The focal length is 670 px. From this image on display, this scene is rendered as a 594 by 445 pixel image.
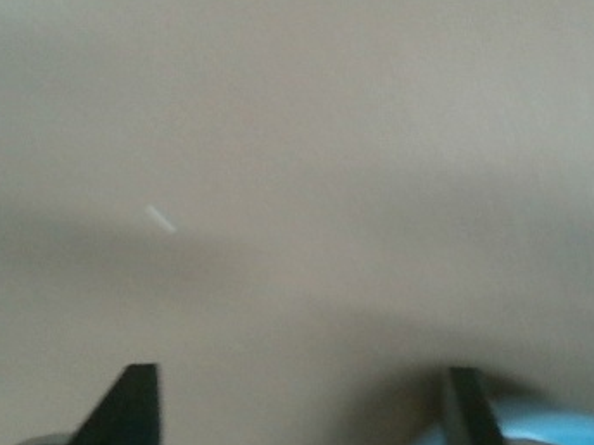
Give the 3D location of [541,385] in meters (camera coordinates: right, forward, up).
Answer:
(0.107, 0.292, -0.071)

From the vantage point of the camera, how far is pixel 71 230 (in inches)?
10.51

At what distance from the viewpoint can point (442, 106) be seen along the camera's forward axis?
26.7 cm

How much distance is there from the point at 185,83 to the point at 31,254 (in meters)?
0.09

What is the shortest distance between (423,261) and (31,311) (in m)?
0.16

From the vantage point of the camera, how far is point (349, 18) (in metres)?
0.26

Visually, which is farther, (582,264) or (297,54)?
(582,264)

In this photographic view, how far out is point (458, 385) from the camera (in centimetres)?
14.6

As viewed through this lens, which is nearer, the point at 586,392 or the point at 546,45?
the point at 546,45

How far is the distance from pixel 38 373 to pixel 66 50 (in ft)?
0.42

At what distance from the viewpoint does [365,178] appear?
27.1 cm

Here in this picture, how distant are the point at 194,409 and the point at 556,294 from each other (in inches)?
6.33

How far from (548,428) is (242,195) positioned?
0.469 ft

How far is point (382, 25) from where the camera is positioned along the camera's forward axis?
258 millimetres

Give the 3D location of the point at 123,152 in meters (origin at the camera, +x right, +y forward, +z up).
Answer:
(-0.067, 0.262, 0.027)

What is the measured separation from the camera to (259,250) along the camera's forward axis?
274mm

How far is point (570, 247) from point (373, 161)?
0.309 feet

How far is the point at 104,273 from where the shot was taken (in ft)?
0.89

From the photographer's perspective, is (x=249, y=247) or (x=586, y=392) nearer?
(x=249, y=247)

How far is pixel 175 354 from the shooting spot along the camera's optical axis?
28.0 centimetres

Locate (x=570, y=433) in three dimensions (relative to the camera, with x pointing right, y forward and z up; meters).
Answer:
(0.099, 0.241, -0.076)
